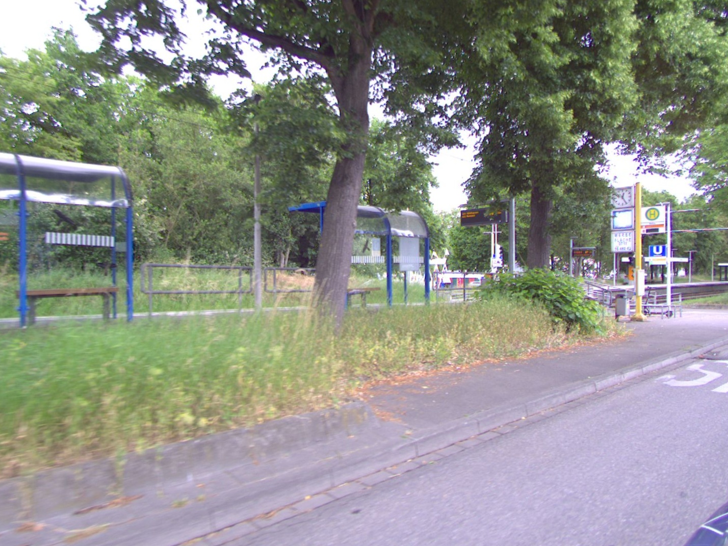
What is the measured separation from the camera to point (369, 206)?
12.6 meters

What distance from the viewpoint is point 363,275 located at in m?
28.7

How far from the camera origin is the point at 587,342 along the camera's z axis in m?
11.3

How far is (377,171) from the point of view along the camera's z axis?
384 inches

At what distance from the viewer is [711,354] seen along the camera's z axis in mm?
11193

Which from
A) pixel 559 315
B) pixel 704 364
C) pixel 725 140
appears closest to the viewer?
pixel 704 364

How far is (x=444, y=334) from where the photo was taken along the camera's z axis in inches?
353

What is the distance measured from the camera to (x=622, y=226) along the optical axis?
19403mm

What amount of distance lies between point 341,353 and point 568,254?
2084 inches

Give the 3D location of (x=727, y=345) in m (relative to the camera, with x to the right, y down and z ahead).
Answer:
(8.19, 1.58, 12.42)

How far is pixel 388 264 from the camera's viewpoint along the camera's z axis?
12.2 m

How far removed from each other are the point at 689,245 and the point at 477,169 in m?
73.5

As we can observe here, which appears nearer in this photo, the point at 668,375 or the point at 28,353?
the point at 28,353

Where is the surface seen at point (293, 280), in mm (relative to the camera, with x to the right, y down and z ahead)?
(-632, 58, 4447)

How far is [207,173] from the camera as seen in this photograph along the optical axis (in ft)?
72.6

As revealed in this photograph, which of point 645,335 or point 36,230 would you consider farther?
point 36,230

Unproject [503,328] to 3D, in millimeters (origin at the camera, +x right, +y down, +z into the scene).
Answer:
(2586, 989, 9769)

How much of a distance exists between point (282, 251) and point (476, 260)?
82.3ft

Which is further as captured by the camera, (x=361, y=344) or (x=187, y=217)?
(x=187, y=217)

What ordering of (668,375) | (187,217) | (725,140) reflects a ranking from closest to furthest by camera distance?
(668,375)
(187,217)
(725,140)

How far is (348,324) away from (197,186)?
1767 cm

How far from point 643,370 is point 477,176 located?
579cm

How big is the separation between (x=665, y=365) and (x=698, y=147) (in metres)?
26.2
